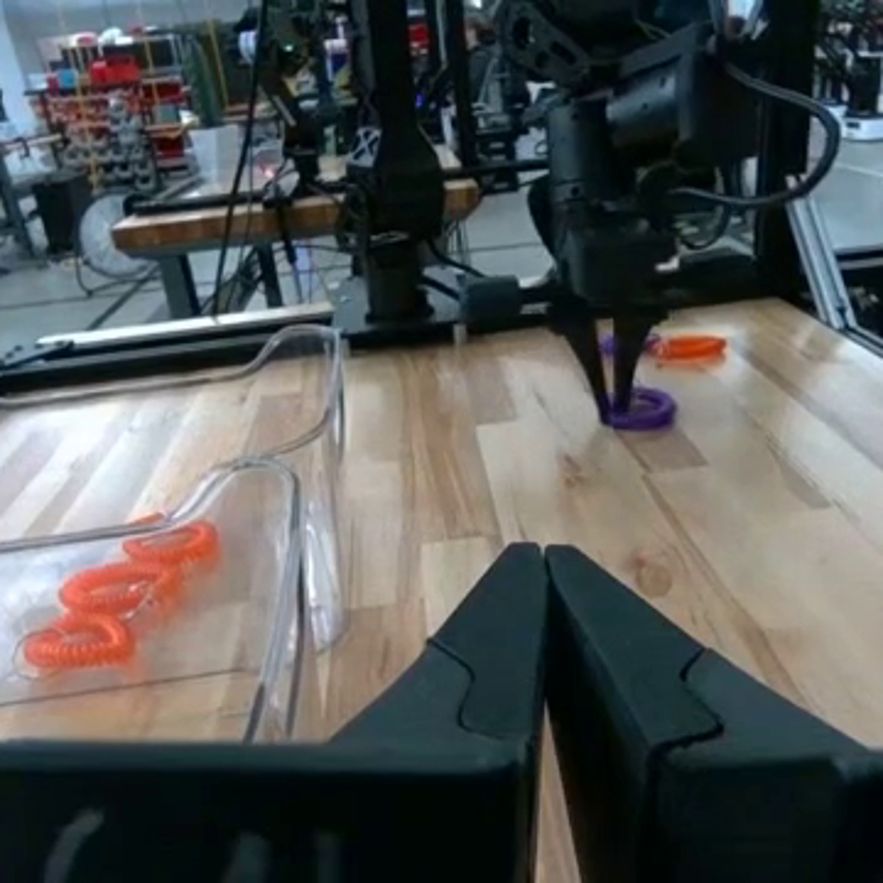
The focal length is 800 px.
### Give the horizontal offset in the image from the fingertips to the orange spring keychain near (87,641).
Left by 19.7cm

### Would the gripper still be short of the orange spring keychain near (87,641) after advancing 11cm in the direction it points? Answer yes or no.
Yes

